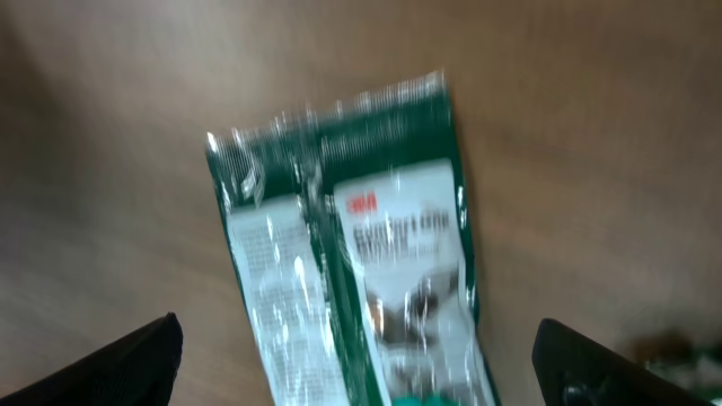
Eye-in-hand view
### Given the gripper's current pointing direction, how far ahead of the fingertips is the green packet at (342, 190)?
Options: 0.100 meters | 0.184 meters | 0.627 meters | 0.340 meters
0.100 meters

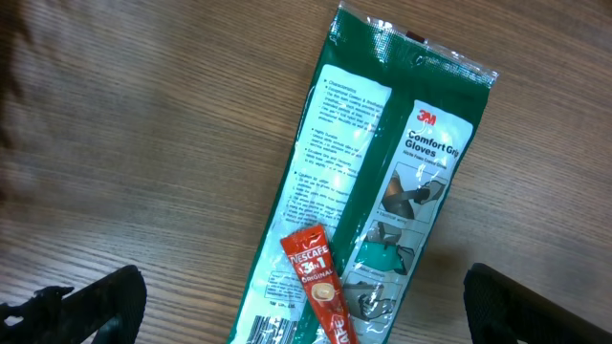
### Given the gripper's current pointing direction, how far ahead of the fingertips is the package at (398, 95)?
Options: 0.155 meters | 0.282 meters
0.155 meters

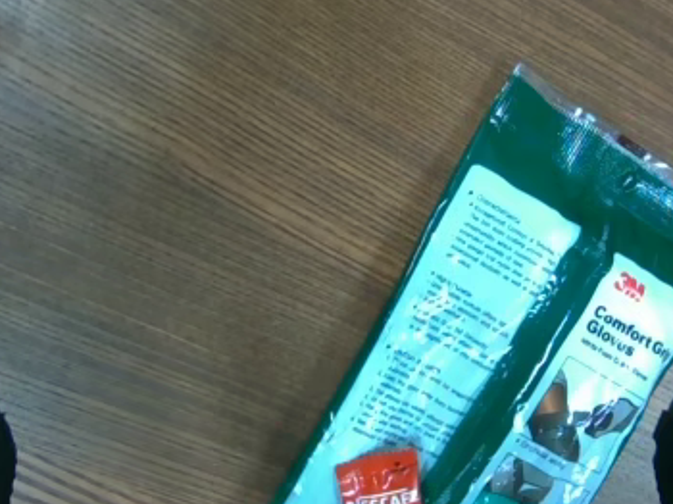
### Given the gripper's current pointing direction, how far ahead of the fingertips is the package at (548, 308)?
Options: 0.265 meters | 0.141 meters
0.141 meters

